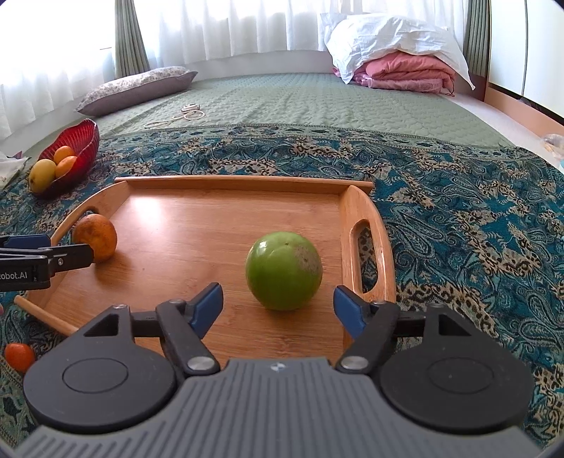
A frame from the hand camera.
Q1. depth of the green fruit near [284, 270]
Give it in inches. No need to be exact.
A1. about 7 in

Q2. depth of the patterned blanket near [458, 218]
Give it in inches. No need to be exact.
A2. about 11 in

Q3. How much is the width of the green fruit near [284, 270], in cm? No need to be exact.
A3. about 6 cm

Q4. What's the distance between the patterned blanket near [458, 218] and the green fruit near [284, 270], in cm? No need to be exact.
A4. about 25 cm

